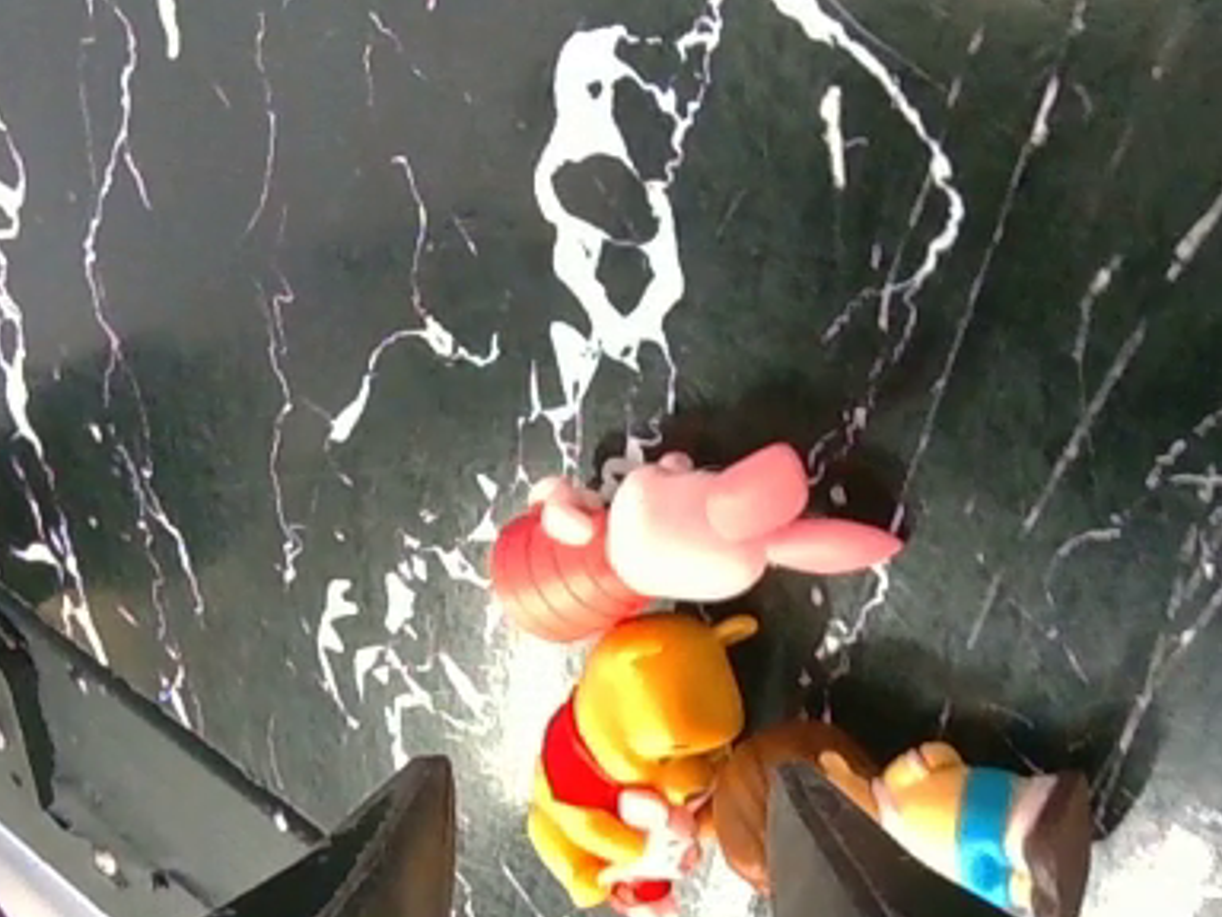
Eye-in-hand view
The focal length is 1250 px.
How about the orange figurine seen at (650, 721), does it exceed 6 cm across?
no

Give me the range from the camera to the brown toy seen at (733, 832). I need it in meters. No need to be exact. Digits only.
0.18

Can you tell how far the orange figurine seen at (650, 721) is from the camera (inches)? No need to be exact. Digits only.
7

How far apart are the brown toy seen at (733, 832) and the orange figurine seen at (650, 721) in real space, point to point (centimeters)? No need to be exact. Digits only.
2

